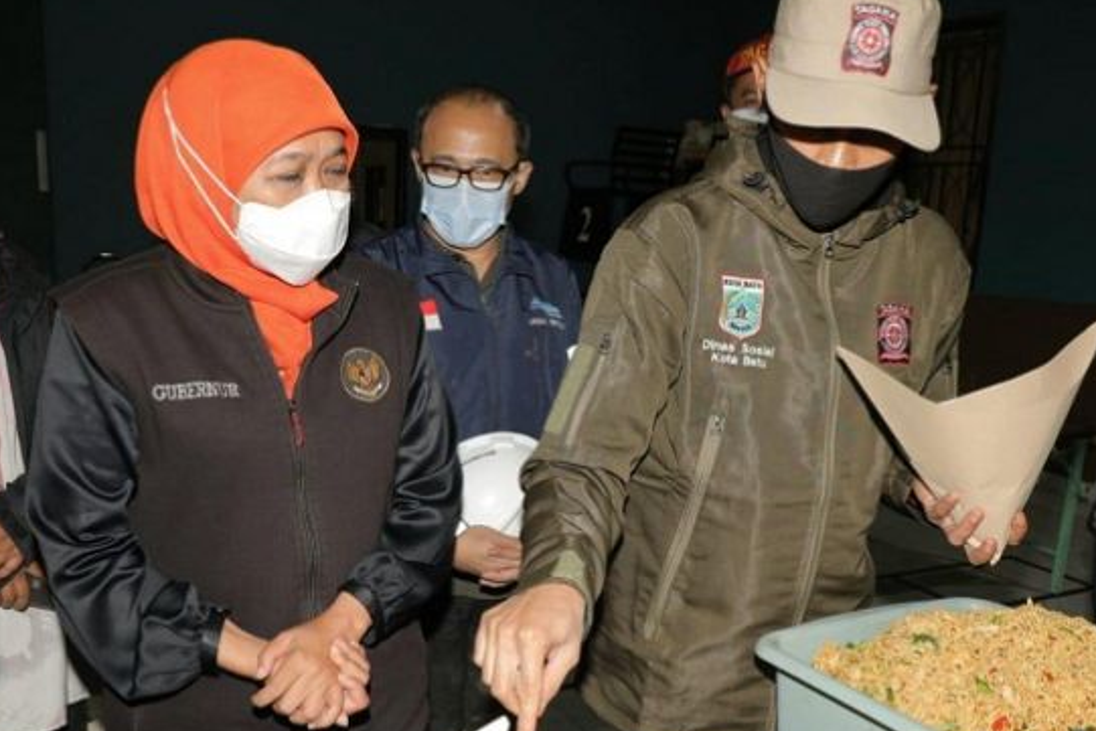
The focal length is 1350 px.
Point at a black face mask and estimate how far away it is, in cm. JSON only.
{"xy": [823, 185], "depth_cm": 154.1}
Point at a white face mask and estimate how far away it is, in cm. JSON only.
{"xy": [276, 227], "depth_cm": 160.1}
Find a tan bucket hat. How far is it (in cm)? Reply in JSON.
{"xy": [857, 51], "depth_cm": 143.7}
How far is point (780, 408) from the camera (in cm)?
157.6
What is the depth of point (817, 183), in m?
1.541
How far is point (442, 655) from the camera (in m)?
2.340
